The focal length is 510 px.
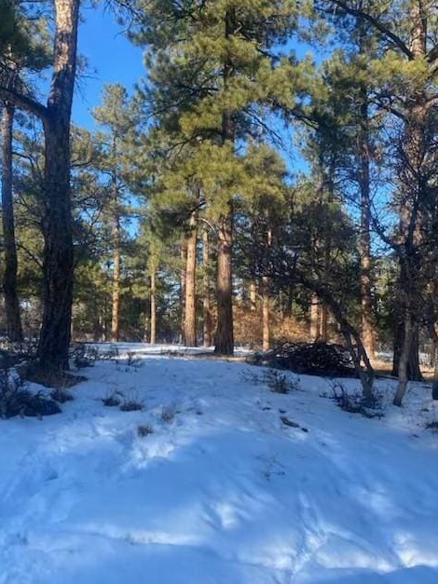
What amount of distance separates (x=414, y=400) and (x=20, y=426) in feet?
17.5

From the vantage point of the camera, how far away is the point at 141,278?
101ft

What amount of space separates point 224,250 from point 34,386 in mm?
7973

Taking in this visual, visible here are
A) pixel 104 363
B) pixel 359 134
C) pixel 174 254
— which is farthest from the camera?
pixel 174 254

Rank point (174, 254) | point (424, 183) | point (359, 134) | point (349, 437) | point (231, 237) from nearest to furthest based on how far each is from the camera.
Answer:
point (349, 437)
point (424, 183)
point (359, 134)
point (231, 237)
point (174, 254)

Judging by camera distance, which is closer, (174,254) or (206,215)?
(206,215)

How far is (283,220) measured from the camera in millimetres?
6678

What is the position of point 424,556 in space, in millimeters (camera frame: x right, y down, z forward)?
(1282, 1655, 3175)

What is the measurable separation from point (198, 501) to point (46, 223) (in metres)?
4.74

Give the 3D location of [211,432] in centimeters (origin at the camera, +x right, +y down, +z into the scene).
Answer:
(-7, 129, 461)

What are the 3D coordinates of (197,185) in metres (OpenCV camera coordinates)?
(-0.55, -2.63, 12.63)

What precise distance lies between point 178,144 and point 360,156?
6025mm

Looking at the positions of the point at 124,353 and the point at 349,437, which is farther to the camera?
the point at 124,353

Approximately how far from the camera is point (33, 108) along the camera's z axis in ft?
22.8

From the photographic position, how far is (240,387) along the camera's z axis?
686 cm

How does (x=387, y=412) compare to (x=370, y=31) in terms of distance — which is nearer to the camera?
(x=387, y=412)

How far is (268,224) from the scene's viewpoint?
6.62 metres

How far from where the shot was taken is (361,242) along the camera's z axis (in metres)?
7.45

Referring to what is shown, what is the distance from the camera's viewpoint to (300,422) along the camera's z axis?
5371 mm

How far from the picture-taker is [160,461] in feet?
12.9

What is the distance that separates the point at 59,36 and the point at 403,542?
25.3 feet

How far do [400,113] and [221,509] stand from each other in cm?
894

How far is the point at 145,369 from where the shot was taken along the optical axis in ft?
25.7
